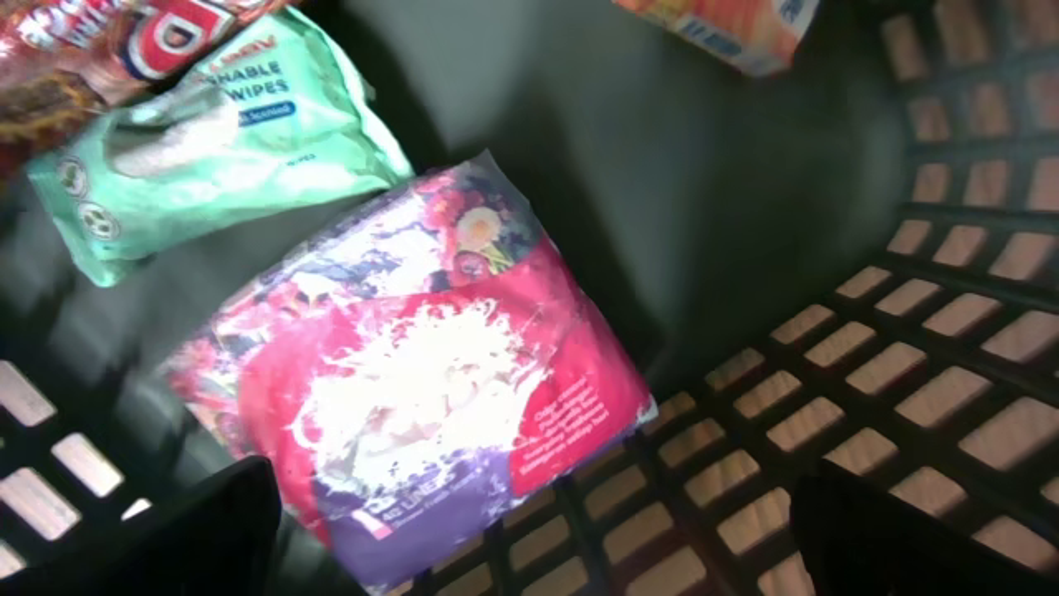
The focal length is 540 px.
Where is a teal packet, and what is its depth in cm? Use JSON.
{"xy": [262, 141], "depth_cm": 17.3}
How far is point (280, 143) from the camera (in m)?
0.174
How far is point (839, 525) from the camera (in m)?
0.080
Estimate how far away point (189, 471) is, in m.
0.226
